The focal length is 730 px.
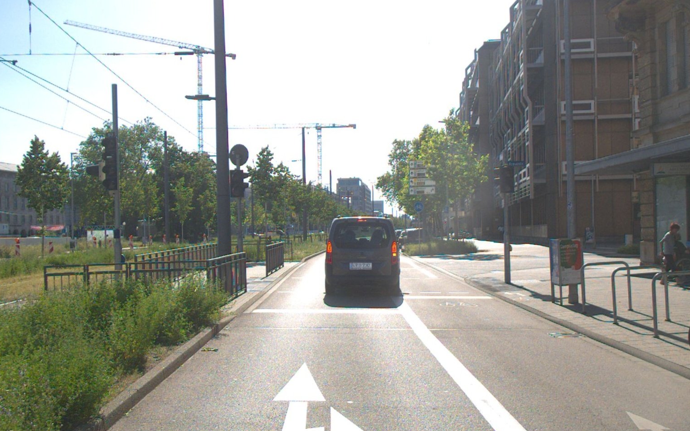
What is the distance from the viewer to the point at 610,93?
171 feet

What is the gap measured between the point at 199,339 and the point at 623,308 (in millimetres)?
7973

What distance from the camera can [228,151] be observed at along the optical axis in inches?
700

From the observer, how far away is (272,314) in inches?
521

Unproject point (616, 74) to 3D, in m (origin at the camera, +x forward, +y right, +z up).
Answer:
(52.14, 19.18, 9.49)

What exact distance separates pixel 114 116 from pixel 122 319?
26.7ft

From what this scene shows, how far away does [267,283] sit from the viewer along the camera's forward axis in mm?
20750

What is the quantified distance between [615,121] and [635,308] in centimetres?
4210

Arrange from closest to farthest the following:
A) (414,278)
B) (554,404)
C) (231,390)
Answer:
1. (554,404)
2. (231,390)
3. (414,278)

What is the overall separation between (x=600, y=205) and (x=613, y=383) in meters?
47.3

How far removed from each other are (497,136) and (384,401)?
71307 millimetres

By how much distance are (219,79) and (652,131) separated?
14084mm

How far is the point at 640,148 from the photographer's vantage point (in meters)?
20.8

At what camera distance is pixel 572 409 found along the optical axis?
21.0 ft

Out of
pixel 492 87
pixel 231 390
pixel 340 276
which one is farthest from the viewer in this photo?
pixel 492 87

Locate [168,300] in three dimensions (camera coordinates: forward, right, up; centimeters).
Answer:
(867, -208, -96)

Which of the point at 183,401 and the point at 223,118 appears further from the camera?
the point at 223,118

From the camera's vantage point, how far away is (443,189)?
182 feet

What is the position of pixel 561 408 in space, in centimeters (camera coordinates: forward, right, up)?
(637, 189, -161)

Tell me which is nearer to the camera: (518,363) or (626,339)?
(518,363)

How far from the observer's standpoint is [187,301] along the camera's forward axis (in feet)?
33.3

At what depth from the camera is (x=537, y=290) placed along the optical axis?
17454 mm
